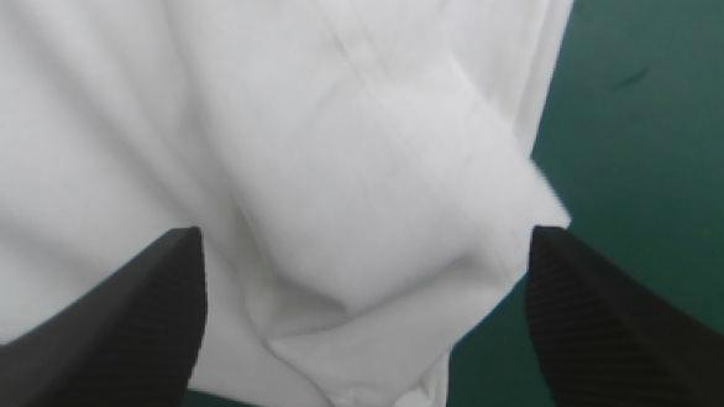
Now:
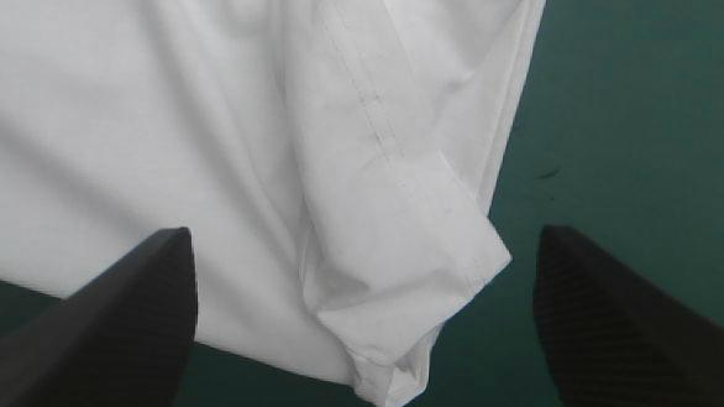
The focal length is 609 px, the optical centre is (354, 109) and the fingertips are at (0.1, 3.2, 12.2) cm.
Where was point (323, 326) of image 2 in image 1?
[281, 359]
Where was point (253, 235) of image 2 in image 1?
[164, 215]
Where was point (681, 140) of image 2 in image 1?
out of view
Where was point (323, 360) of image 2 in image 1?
[289, 393]
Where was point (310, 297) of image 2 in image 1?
[258, 312]
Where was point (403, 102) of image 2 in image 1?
out of view
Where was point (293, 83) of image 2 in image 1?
out of view
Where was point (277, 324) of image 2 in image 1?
[216, 347]
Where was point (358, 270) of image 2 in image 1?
[324, 279]
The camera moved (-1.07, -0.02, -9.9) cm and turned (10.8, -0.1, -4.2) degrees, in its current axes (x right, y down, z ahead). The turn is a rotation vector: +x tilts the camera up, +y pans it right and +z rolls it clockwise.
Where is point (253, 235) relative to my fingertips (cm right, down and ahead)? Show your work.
Match in image 1: (164, 215)
Lens distortion: small
Without the rotation = (164, 215) rotated by (-10.8, 0.1, 4.2) degrees = (144, 323)
Parallax in x = 144 - 253 = -109 px
Pixels from centre = 144 - 354 = -210 px
Depth = (focal length * move right - pixels from centre * move ahead) / parallax = (609 * (-1.07) - (-210) * (-9.9)) / (-109) = (-651.63 - 2079) / (-109) = -2730.63 / (-109) = 25.1 cm
Right of the camera = (x - centre x) * depth / focal length = (253 - 354) * 25.1 / 609 = -4.2 cm
Down from the camera = (y - centre y) * depth / focal length = (235 - 109) * 25.1 / 609 = 5.2 cm
From the fingertips = (right, down, depth) - fingertips = (-4.2, 5.2, 25.1) - (0.1, 3.2, 12.2) = (-4.3, 2.0, 12.9) cm
Would the fingertips close on that exact spot? no
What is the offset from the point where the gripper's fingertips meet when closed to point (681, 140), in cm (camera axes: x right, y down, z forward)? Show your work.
Match in image 1: out of view, so can't triangulate
Estimated depth ≈ 24.6 cm
Right of the camera ≈ 13.0 cm
Down from the camera ≈ 1.2 cm
From the fingertips = (right, down, depth) - fingertips = (13.0, 1.2, 24.6) - (0.1, 3.2, 12.2) = (12.9, -2.0, 12.4) cm
Would the fingertips close on that exact spot? no
